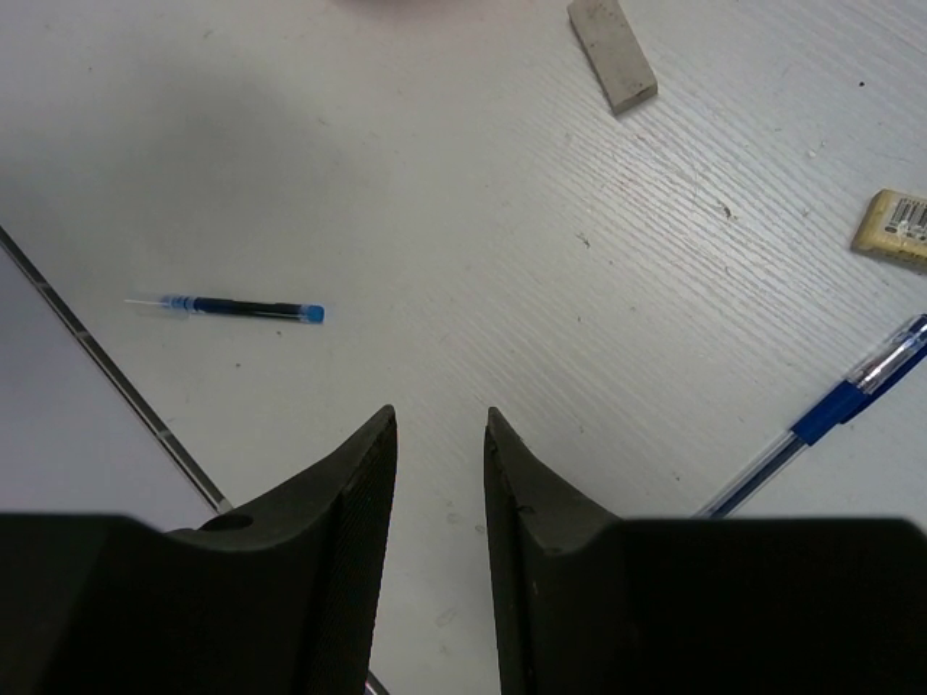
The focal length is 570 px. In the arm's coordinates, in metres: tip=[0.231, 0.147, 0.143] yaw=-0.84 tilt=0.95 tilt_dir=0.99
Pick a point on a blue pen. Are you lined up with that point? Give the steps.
Blue pen: at (900, 355)
Spot straight below the gripper: (544, 394)
Offset right in the picture ≈ 0.142 m
Offset up in the picture ≈ 0.019 m
Picture right, in the arm's axes = (cos(yaw), sin(yaw)) = (cos(-0.84), sin(-0.84)) = (0.667, -0.745)
Picture up, in the arm's axes = (-sin(yaw), cos(yaw)) = (0.745, 0.667)
Move = offset right × picture right + offset up × picture up = 0.142 × (0.667, -0.745) + 0.019 × (0.745, 0.667) = (0.109, -0.093) m
New position = tip + move = (0.231, 0.147) + (0.109, -0.093) = (0.340, 0.054) m
Distance to move = √(0.109² + (-0.093)²) = 0.143 m
Lined up (within 0.02 m)? 0.143 ≥ 0.02, so no
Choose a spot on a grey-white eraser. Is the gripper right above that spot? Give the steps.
Grey-white eraser: at (606, 36)
Spot straight below the gripper: (544, 394)
Offset right in the picture ≈ 0.032 m
Offset up in the picture ≈ 0.161 m
Picture right, in the arm's axes = (cos(yaw), sin(yaw)) = (cos(-0.84), sin(-0.84)) = (0.667, -0.745)
Picture up, in the arm's axes = (-sin(yaw), cos(yaw)) = (0.745, 0.667)
Move = offset right × picture right + offset up × picture up = 0.032 × (0.667, -0.745) + 0.161 × (0.745, 0.667) = (0.141, 0.084) m
New position = tip + move = (0.231, 0.147) + (0.141, 0.084) = (0.372, 0.231) m
Distance to move = √(0.141² + 0.084²) = 0.164 m
Lined up (within 0.02 m)? 0.164 ≥ 0.02, so no
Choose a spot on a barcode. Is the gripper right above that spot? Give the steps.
Barcode: at (903, 217)
Spot straight below the gripper: (544, 394)
Offset right in the picture ≈ 0.141 m
Offset up in the picture ≈ 0.071 m
Picture right, in the arm's axes = (cos(yaw), sin(yaw)) = (cos(-0.84), sin(-0.84)) = (0.667, -0.745)
Picture up, in the arm's axes = (-sin(yaw), cos(yaw)) = (0.745, 0.667)
Move = offset right × picture right + offset up × picture up = 0.141 × (0.667, -0.745) + 0.071 × (0.745, 0.667) = (0.147, -0.058) m
New position = tip + move = (0.231, 0.147) + (0.147, -0.058) = (0.378, 0.089) m
Distance to move = √(0.147² + (-0.058)²) = 0.158 m
Lined up (within 0.02 m)? 0.158 ≥ 0.02, so no
